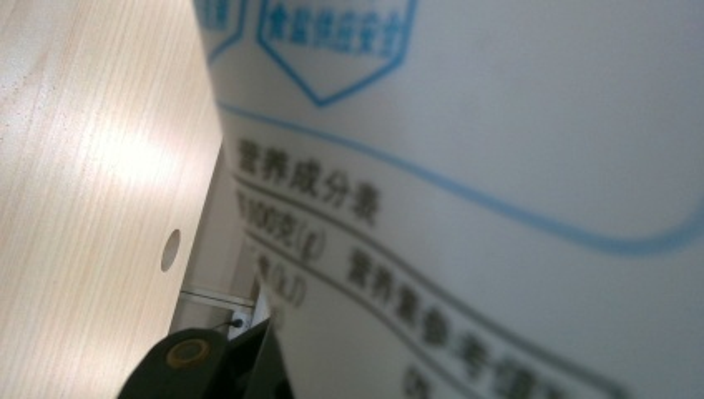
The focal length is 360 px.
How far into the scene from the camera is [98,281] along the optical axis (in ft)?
0.73

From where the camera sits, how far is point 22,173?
149mm

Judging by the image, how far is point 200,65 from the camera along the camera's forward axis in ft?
1.01

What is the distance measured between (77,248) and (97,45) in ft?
0.35

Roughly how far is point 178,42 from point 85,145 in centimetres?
11.6

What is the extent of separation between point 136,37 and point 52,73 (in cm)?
7.0

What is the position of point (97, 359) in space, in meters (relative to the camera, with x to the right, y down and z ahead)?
(-0.172, 0.108, 0.243)

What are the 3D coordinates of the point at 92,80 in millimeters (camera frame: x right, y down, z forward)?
(-130, -60, 179)

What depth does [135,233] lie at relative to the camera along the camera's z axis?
259 millimetres

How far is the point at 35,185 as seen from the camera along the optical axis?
15.7 cm

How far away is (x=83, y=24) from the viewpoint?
165 millimetres

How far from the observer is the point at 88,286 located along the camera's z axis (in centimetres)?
21.4

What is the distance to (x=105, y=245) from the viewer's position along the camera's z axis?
0.22m

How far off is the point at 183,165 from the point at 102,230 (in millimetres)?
114

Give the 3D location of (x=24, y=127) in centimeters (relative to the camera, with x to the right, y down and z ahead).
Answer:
(-13.2, -3.0, 14.4)

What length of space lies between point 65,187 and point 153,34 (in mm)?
111

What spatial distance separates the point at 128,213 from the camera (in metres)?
0.24
